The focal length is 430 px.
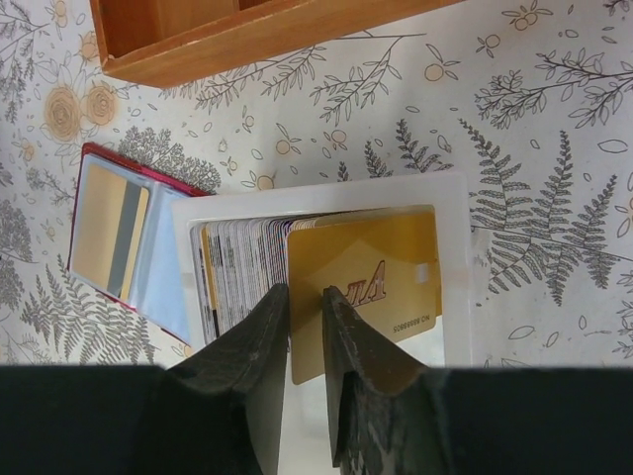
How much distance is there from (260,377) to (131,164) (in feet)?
0.80

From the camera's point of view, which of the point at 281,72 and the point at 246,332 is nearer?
the point at 246,332

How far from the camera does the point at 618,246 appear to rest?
18.6 centimetres

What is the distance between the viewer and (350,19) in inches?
7.86

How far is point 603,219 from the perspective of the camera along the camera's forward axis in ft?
0.61

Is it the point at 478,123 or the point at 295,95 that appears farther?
the point at 295,95

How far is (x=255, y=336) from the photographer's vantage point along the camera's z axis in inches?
3.75

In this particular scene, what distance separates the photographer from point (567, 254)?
19.5 centimetres

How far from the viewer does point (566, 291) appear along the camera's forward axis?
0.20 metres

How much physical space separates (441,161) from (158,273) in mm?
190

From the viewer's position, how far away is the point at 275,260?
165mm

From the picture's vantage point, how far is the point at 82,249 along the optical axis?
0.31 metres

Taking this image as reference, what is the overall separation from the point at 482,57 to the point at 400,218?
0.314 feet

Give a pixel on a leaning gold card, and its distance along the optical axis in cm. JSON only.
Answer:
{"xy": [380, 278], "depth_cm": 15.6}

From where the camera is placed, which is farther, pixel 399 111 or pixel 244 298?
pixel 399 111

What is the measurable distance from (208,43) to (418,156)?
11.5cm

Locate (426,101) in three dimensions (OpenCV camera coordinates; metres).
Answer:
(0.053, -0.066, 0.209)

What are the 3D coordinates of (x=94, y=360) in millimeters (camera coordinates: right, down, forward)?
(-180, 100, 339)
